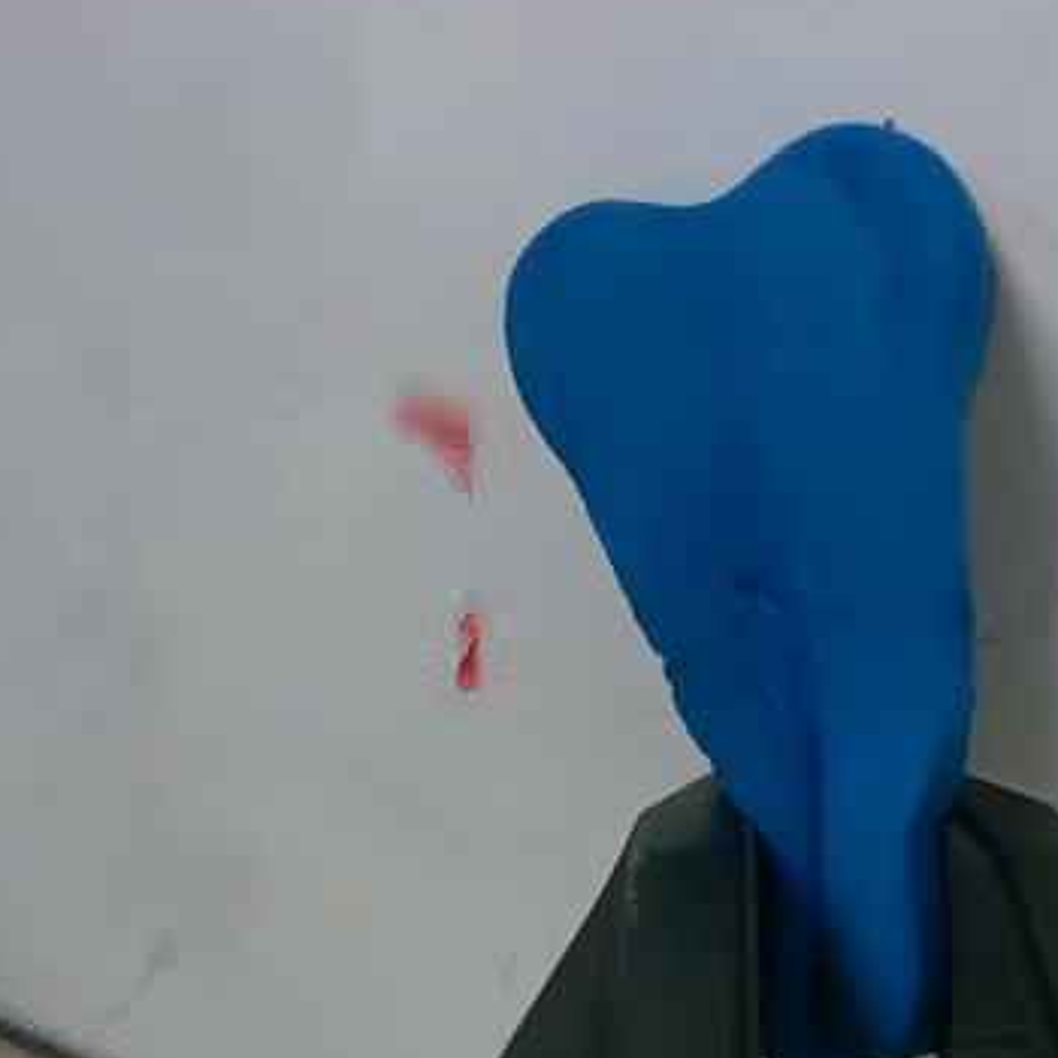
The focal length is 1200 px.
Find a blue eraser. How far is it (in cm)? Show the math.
Pixel: (748, 367)
Edges: (715, 199), (943, 901)
Span in pixels = √((943 - 715)² + (901 - 199)²) = 738 px
Actual span ≈ 5.4 cm
Distance = focal length · actual span / span in pixels = 1200 · 5.4 / 738 = 8.8 cm
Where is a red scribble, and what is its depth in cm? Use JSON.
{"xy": [439, 421], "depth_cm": 10.7}
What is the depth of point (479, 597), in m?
0.113
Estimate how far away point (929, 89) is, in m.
0.093
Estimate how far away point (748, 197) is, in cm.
8.8
